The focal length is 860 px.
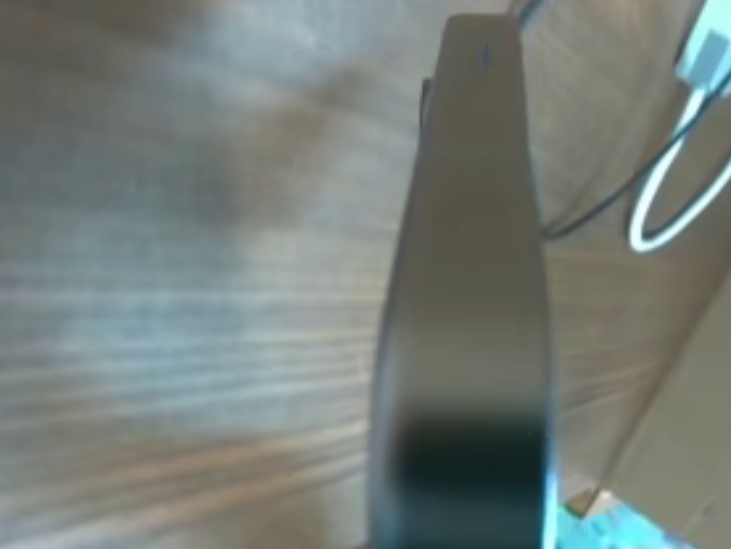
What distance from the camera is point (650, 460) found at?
3.015 ft

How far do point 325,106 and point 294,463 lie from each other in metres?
0.178

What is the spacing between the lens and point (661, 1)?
0.422 metres

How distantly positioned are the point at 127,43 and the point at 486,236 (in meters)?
0.175

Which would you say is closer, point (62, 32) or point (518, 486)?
point (518, 486)

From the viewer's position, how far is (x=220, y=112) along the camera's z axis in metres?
0.254

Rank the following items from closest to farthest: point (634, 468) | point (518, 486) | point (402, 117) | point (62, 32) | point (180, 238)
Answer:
1. point (518, 486)
2. point (62, 32)
3. point (180, 238)
4. point (402, 117)
5. point (634, 468)

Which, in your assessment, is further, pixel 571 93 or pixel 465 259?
pixel 571 93

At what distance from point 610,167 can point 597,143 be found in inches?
1.37

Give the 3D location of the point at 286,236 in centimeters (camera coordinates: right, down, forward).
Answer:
(-2.6, -1.3, 30.3)

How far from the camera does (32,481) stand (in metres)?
0.275

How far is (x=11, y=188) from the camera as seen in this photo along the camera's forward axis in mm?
219

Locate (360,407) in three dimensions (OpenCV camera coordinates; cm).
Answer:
(-0.2, 6.4, 40.9)

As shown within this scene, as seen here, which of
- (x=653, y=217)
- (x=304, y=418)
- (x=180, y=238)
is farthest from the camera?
(x=653, y=217)

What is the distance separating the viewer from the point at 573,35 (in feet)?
1.236

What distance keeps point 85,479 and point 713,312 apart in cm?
74.7

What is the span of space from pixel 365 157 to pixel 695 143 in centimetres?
34.7

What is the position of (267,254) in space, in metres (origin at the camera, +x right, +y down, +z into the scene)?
(-0.033, -0.006, 0.301)

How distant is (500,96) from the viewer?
0.306 ft

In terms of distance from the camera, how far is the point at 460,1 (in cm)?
30.6

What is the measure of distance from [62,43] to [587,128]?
0.952 ft

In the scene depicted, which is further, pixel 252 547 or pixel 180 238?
pixel 252 547

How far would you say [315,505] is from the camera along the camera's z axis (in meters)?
0.428
